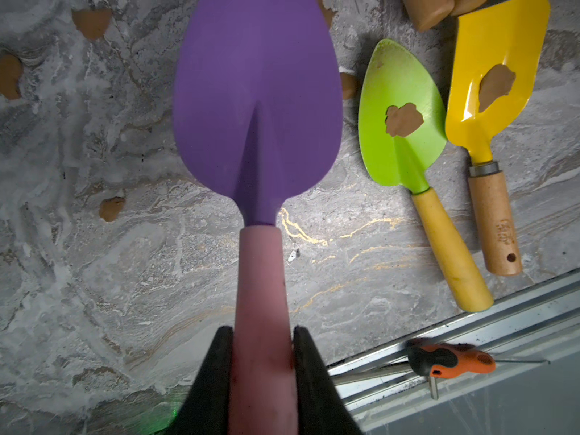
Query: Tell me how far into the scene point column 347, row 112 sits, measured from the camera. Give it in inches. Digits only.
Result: 7.8
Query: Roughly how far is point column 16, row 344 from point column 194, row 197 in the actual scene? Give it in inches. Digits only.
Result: 8.4
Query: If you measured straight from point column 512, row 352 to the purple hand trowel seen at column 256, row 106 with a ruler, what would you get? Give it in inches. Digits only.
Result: 14.0
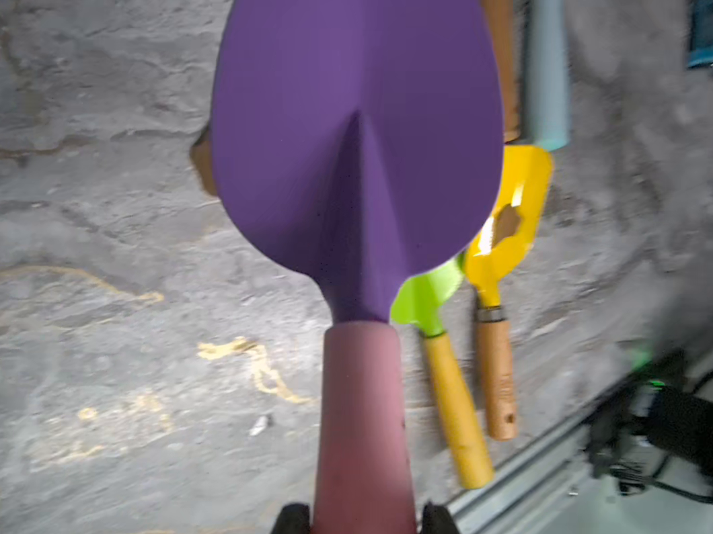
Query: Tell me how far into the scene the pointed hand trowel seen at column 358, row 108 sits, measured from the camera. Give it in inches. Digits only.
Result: 4.3
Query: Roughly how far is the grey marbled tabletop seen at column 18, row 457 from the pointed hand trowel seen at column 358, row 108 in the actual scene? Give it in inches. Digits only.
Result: 7.5
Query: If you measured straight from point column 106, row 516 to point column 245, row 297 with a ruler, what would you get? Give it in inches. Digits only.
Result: 4.4
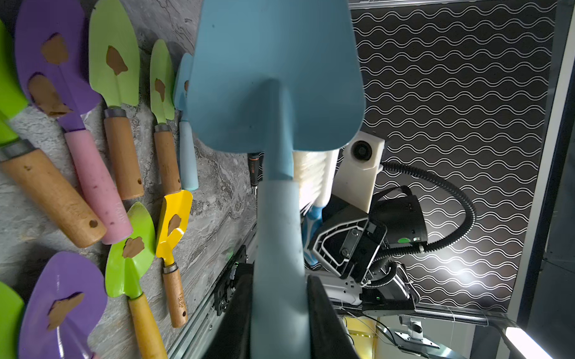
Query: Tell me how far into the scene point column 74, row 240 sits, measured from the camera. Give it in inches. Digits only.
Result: 6.7
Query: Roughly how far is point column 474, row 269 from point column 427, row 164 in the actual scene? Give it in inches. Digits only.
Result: 16.3
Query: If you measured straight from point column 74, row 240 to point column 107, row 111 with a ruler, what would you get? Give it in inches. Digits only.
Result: 4.5
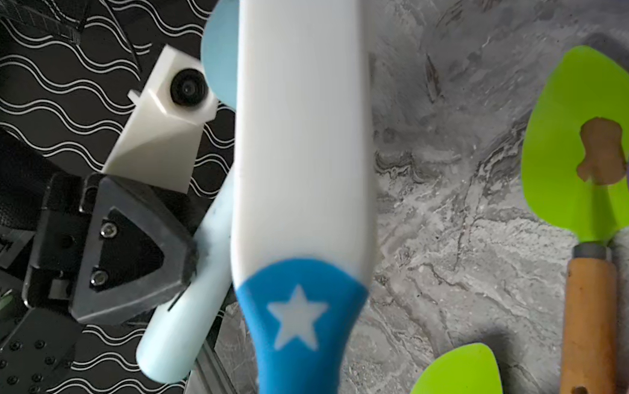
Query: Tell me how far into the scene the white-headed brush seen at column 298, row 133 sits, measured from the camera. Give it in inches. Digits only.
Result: 3.7
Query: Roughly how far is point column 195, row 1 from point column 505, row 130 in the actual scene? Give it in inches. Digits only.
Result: 18.9
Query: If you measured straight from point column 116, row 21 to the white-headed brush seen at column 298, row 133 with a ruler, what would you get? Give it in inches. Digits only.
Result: 22.0
